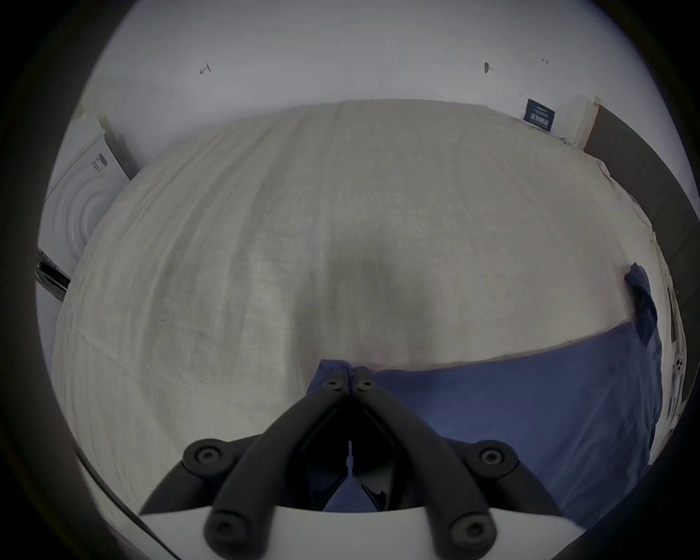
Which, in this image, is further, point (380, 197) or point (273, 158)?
point (273, 158)

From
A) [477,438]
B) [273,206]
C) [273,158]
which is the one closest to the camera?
[477,438]

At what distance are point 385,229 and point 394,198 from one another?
0.044 meters

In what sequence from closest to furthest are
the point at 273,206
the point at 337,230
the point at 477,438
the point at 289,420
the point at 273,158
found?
the point at 289,420 < the point at 477,438 < the point at 337,230 < the point at 273,206 < the point at 273,158

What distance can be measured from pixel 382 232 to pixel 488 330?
11.4 cm

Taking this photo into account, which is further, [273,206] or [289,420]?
[273,206]

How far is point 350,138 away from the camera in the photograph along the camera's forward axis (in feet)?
0.909

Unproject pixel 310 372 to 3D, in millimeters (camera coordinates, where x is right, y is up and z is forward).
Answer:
(-25, -58, 122)

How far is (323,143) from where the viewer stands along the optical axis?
27.4 cm

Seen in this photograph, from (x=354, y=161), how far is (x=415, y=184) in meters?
0.086

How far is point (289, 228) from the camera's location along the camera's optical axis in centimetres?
18.1

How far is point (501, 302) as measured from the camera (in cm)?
13.2

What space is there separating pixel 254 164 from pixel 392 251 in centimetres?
25.9

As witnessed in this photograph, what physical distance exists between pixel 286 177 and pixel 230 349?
0.666 ft

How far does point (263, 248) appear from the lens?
0.172 meters

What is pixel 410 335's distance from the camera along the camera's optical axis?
0.128m

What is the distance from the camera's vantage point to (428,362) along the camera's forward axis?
0.390 feet

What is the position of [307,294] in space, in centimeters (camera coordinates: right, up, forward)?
(-3.1, -1.0, 14.7)

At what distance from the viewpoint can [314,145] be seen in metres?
0.274

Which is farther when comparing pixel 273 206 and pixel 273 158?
pixel 273 158

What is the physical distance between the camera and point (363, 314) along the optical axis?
0.451 feet

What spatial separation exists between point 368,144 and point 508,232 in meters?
0.223

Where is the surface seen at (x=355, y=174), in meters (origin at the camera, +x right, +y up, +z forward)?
(0.005, 0.122, 0.217)
